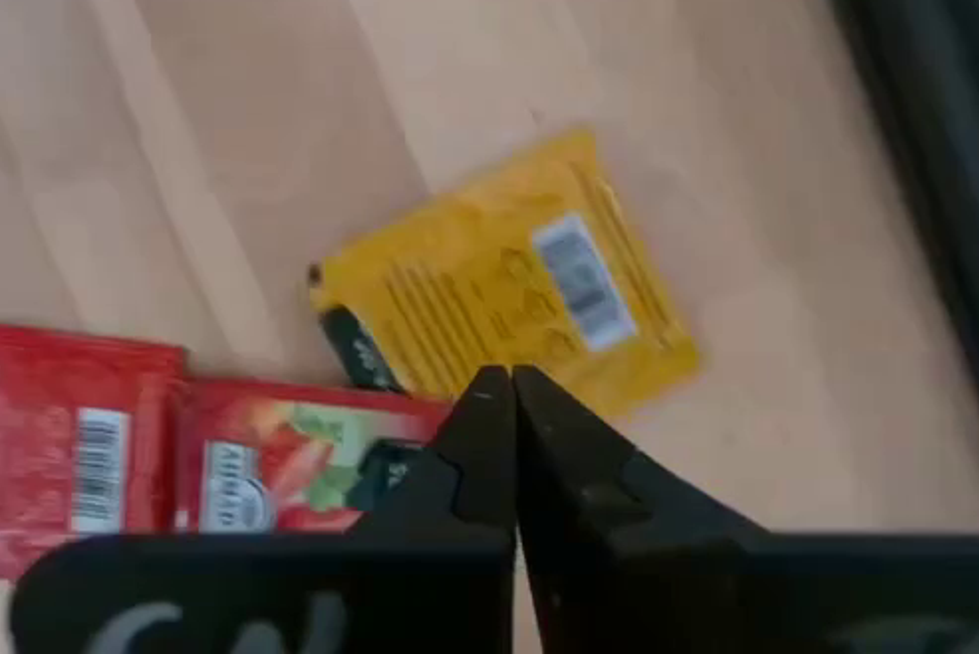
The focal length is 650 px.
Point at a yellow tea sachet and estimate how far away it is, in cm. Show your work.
Location: (509, 297)
Endpoints: (376, 385), (645, 243)
Size in pixels = sqrt((645 - 376)**2 + (385 - 243)**2) = 304 px
True size ~ 7.0 cm
Depth = focal length * true size / size in pixels = 650 * 7.0 / 304 = 15.0 cm
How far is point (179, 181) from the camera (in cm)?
15.7
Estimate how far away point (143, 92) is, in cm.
15.5
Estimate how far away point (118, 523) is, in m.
0.16
